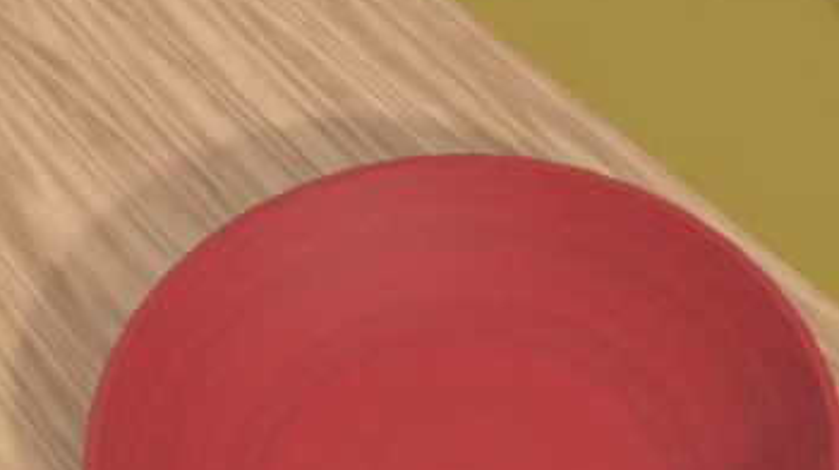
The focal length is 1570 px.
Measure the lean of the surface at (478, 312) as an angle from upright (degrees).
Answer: 61
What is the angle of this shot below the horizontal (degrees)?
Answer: 48
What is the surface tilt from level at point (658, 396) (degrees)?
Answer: 30
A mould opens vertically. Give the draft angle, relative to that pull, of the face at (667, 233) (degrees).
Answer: 31
